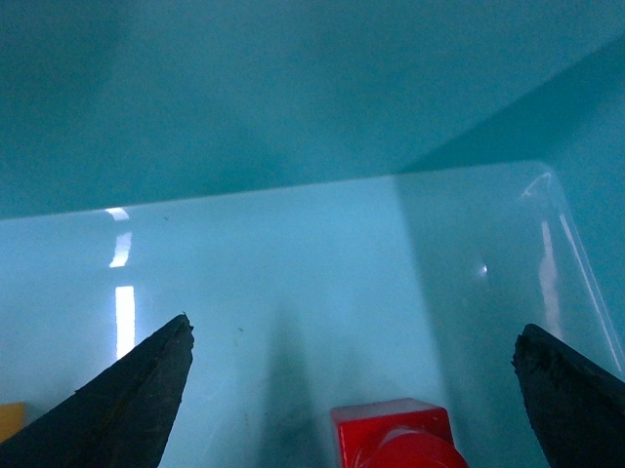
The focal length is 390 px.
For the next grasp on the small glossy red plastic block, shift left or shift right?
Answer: right
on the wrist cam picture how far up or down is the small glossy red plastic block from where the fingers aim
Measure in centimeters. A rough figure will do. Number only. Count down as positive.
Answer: +2
